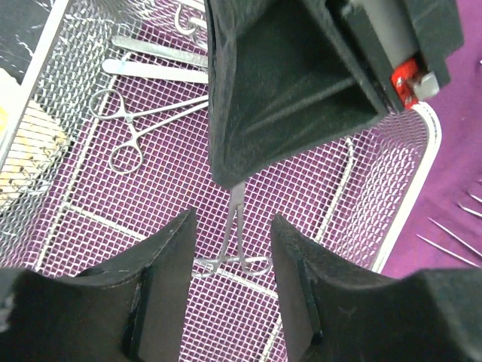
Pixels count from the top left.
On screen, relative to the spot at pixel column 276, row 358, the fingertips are higher.
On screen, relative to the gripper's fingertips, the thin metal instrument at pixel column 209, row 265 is lower.
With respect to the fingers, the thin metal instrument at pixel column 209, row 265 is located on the left.
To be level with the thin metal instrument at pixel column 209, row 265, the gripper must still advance 2.6 cm.
